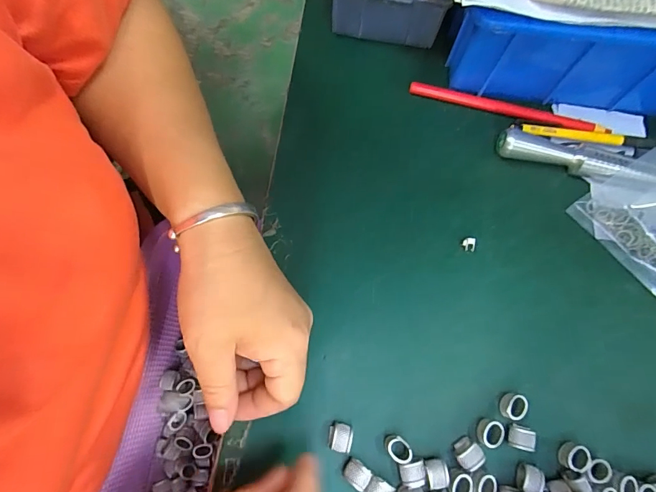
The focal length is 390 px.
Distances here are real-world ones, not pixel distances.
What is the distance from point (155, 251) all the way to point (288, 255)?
114 mm

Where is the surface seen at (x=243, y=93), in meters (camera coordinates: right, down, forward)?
(-0.262, -0.471, 1.204)

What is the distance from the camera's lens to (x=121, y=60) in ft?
0.741

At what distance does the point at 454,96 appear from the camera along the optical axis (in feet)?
1.060

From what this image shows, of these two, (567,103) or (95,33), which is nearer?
(95,33)

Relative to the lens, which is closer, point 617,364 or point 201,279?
point 201,279

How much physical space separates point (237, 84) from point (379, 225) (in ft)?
3.554

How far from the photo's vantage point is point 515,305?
28.3cm

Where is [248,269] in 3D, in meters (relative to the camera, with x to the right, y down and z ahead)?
(-0.041, 0.012, 0.202)

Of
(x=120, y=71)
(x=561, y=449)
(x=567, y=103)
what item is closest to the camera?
(x=120, y=71)

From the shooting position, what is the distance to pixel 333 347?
27.1 centimetres

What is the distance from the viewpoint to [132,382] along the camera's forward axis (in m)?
0.267

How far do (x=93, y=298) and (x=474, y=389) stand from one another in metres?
0.241

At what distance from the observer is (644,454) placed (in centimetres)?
25.7

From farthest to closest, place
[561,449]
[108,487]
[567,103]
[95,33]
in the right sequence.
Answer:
1. [567,103]
2. [108,487]
3. [561,449]
4. [95,33]

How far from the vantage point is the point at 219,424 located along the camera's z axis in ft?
0.713

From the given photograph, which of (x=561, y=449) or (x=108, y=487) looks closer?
(x=561, y=449)

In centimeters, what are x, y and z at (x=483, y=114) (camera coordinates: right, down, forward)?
(13.0, -10.9, 32.5)

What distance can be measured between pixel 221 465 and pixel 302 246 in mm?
154

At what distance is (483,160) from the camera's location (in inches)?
12.27

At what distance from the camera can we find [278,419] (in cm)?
26.0

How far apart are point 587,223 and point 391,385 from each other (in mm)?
197

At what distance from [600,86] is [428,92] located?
13.1 cm
